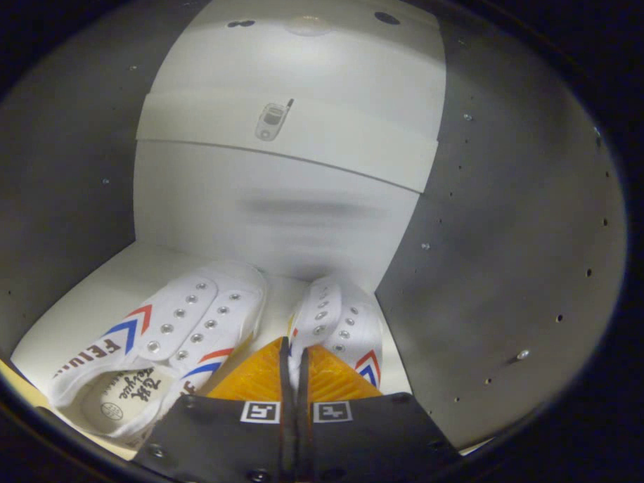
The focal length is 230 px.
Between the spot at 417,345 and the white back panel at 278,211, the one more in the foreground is the spot at 417,345.
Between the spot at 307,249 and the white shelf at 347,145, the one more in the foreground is the white shelf at 347,145.
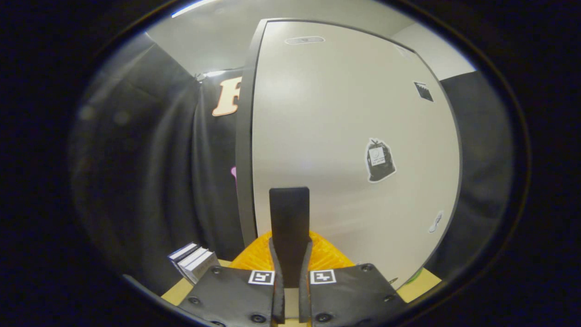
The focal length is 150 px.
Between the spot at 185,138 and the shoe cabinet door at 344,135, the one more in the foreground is the shoe cabinet door at 344,135.
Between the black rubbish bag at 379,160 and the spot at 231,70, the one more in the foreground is the black rubbish bag at 379,160.
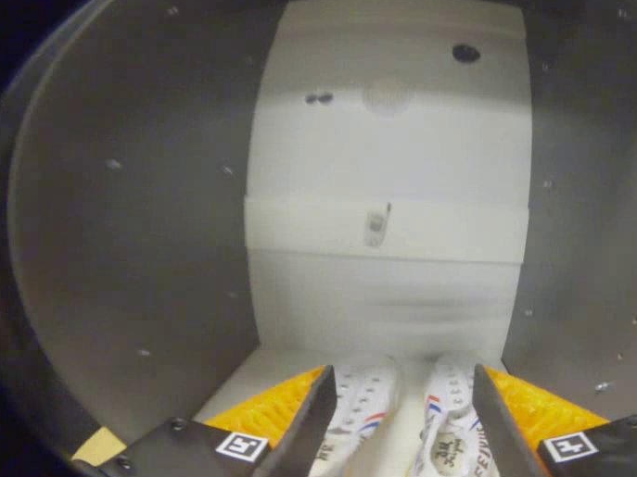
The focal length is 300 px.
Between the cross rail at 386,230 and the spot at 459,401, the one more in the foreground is the spot at 459,401.
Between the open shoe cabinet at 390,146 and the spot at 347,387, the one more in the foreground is the spot at 347,387.
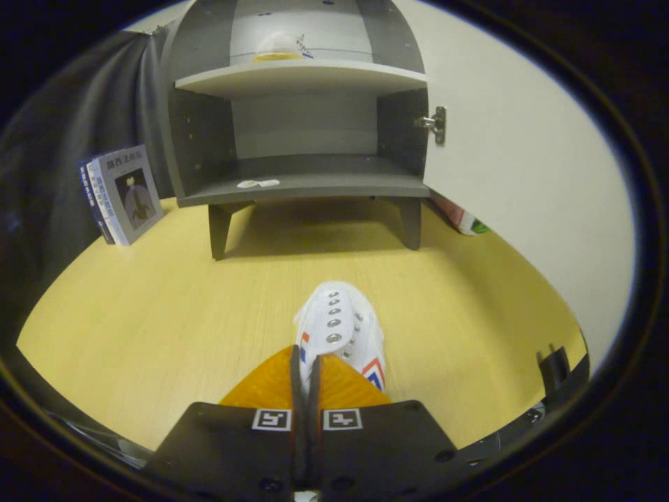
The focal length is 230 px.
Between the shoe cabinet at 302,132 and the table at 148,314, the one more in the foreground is the table.
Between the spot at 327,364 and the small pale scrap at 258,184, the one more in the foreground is the spot at 327,364.
